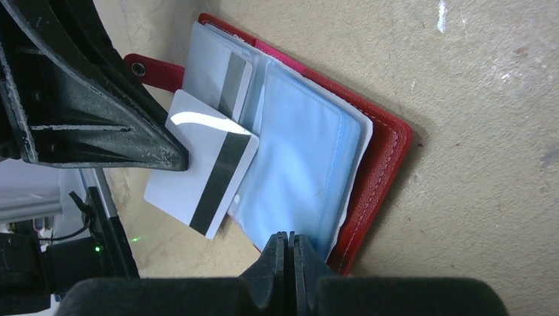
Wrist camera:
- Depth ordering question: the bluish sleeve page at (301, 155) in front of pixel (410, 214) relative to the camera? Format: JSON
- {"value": false}
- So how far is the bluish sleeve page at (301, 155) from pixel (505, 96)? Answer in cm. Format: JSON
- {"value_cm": 7.8}
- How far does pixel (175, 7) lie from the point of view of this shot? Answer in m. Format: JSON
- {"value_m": 0.242}
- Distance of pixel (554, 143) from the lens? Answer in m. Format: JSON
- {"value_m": 0.083}
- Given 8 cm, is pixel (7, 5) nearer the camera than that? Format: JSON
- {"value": false}
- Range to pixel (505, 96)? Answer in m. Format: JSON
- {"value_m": 0.091}
